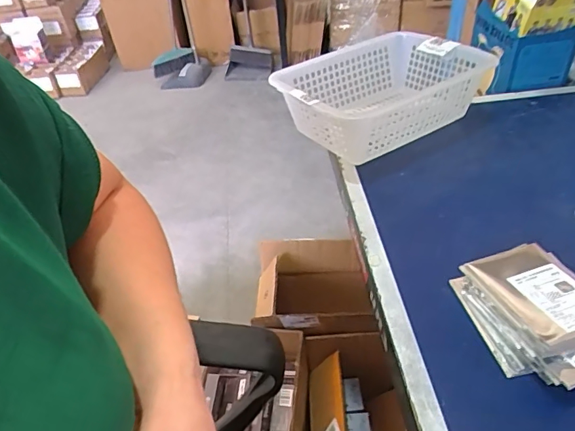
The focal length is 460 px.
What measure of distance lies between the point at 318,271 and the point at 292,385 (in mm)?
334

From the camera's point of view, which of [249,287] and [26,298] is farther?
[249,287]

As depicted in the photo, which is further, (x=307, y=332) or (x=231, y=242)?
(x=231, y=242)

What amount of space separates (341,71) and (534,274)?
424 millimetres

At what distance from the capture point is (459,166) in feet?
1.908

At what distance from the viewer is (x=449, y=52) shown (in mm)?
663

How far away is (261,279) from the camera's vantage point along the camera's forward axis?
45.97 inches

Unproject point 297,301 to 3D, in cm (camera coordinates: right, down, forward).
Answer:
(2.6, 22.8, 121.9)

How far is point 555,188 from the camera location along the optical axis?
533mm

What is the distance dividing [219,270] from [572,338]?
4.583ft

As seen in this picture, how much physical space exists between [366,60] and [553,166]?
1.019 feet

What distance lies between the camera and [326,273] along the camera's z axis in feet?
3.886

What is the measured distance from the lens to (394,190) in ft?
1.880

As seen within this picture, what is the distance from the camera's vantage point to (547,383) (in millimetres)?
340

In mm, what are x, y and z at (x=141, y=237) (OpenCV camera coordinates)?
(-104, 16, 328)

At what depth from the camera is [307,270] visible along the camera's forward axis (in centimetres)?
119.3

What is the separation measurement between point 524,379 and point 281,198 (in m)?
1.653

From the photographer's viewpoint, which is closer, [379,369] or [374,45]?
[374,45]

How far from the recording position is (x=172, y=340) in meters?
0.250

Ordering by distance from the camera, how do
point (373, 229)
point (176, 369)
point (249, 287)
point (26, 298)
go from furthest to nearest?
point (249, 287) → point (373, 229) → point (176, 369) → point (26, 298)

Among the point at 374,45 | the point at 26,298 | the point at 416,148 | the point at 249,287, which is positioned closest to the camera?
the point at 26,298

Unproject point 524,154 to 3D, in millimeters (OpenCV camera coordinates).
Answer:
(310, -79, 601)

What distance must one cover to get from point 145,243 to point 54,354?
0.153 metres
